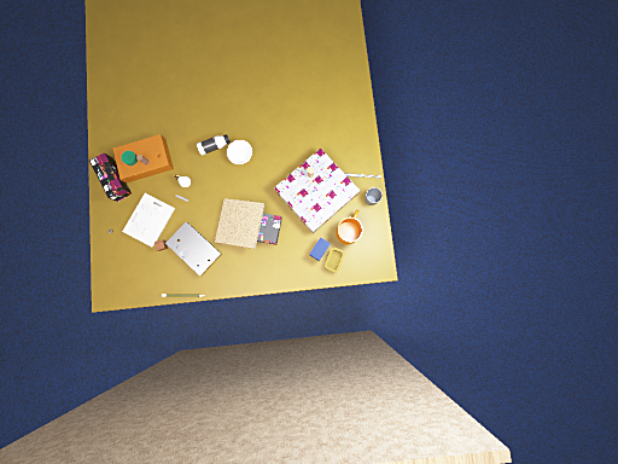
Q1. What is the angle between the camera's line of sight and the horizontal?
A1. around 82 degrees

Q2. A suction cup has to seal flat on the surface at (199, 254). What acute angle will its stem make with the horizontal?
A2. around 90 degrees

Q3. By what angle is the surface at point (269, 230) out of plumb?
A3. around 90 degrees

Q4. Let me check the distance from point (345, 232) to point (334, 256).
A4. around 9.0 centimetres

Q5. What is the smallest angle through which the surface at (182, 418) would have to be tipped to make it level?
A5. around 90 degrees

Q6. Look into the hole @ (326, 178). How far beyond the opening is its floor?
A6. around 0.3 centimetres

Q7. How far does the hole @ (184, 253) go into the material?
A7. around 1.7 centimetres

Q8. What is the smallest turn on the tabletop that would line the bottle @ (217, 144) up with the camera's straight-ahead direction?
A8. around 71 degrees

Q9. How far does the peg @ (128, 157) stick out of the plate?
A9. around 2.0 centimetres

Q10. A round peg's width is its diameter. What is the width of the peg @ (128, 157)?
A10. around 4.6 centimetres

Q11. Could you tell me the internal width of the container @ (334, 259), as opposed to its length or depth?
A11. around 3.5 centimetres

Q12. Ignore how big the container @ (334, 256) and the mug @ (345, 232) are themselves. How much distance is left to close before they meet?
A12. around 2.5 centimetres

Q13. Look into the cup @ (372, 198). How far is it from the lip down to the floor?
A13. around 7.6 centimetres

